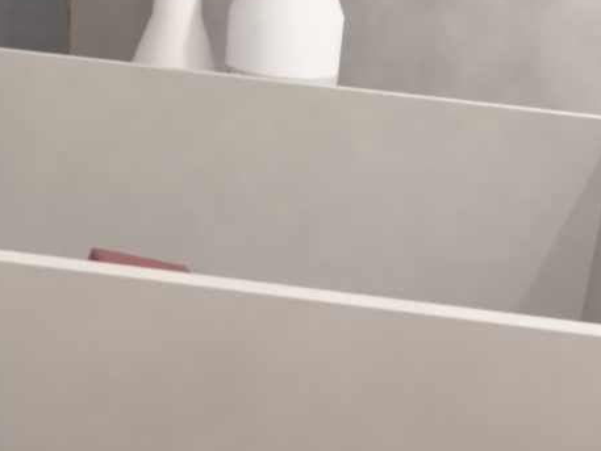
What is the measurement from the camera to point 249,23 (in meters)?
0.68

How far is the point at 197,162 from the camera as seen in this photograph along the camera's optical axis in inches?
22.68

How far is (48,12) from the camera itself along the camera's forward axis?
191.4 cm

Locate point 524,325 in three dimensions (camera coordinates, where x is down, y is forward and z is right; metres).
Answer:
(0.026, 0.277, 0.058)

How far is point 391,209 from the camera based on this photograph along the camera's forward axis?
57.4cm

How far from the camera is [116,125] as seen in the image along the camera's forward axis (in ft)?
1.88

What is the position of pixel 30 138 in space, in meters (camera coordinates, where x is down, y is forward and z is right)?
(-0.047, 0.581, -0.147)

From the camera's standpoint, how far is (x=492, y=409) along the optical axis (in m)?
0.28

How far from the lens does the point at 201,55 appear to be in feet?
2.34

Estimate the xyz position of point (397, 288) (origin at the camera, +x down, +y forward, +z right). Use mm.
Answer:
(35, 588, 54)

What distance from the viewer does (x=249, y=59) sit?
685 mm

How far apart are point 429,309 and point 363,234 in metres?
0.30

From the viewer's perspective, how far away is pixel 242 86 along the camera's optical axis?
56.1 cm
